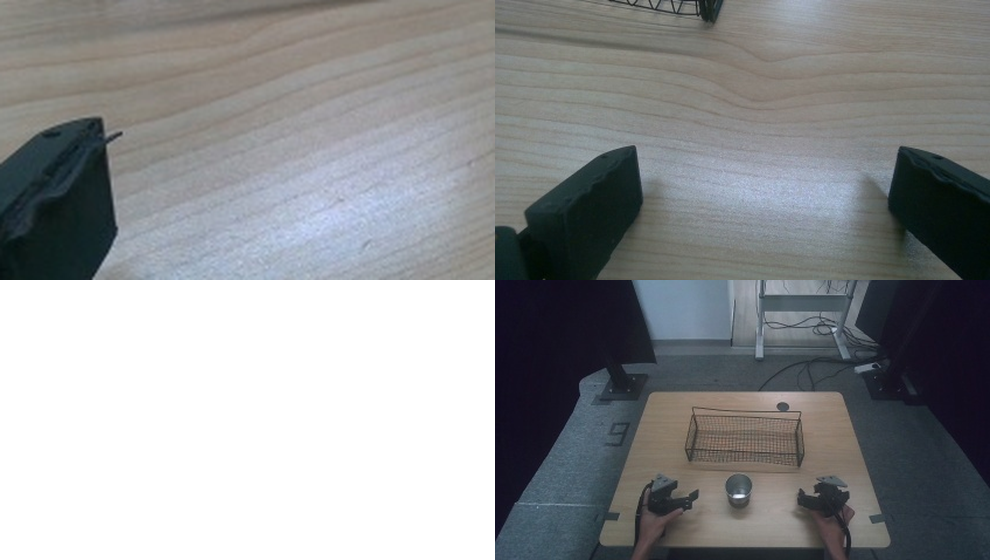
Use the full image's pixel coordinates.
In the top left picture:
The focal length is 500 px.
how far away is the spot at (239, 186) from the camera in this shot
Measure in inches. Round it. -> Around 6 in
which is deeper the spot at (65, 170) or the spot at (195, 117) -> The spot at (195, 117)
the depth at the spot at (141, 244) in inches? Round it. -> Around 5 in
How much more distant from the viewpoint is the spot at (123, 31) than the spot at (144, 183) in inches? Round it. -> Around 1 in
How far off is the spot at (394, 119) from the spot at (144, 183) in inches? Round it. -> Around 3 in
